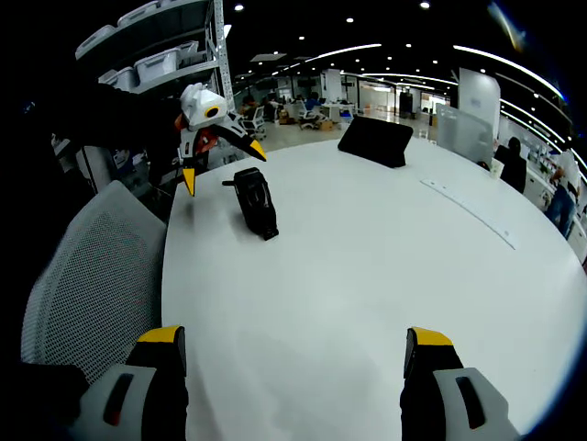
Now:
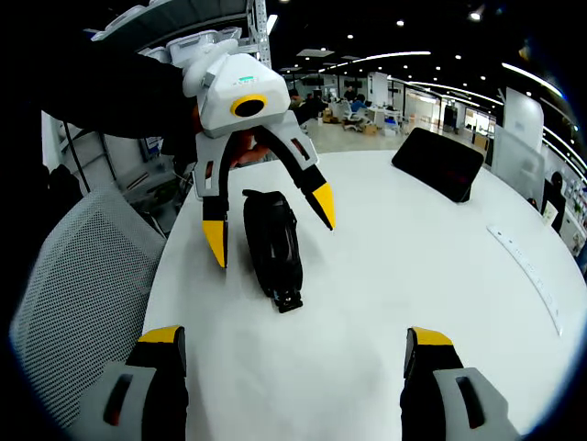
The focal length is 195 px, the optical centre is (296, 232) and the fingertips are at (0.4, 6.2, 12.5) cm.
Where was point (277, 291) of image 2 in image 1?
[263, 227]
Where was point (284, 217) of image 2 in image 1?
[260, 179]
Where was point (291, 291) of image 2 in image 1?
[270, 225]
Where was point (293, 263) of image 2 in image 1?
[269, 207]
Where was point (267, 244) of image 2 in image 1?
[252, 193]
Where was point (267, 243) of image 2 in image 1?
[252, 192]
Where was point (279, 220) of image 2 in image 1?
[256, 181]
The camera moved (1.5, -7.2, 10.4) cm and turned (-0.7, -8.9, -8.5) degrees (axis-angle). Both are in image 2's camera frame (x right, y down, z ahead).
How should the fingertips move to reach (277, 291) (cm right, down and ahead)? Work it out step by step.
Same point in image 1: (263, 227)
Lens distortion: small
With the camera's turn undone = (263, 227) rotated by (0.7, 8.9, 8.5) degrees = (295, 222)
Disparity in y = 222 - 291 = -69 px
Pixels from centre = 222 - 232 = -10 px
Depth = (focal length * move down - pixels from centre * move ahead) / disparity = (195 * (-7.2) - (-10) * 10.4) / (-69) = (-1404 - (-104)) / (-69) = -1300 / (-69) = 18.8 cm
Right of the camera: about -1.9 cm
Down from the camera: about 5.9 cm
Offset = (right, down, depth) - fingertips = (-1.9, 5.9, 18.8) - (0.4, 6.2, 12.5) = (-2.3, -0.3, 6.3) cm
Between the fingers? no
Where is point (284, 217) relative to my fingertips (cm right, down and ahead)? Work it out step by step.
Same point in image 1: (260, 179)
Lens distortion: too large to triangulate
Estimated depth: about 18.3 cm
Right of the camera = (x - centre x) * depth / focal length = (284 - 296) * 18.3 / 195 = -1.1 cm
Down from the camera = (y - centre y) * depth / focal length = (217 - 232) * 18.3 / 195 = -1.4 cm
Offset = (right, down, depth) - fingertips = (-1.1, -1.4, 18.3) - (0.4, 6.2, 12.5) = (-1.5, -7.6, 5.8) cm
Between the fingers? no
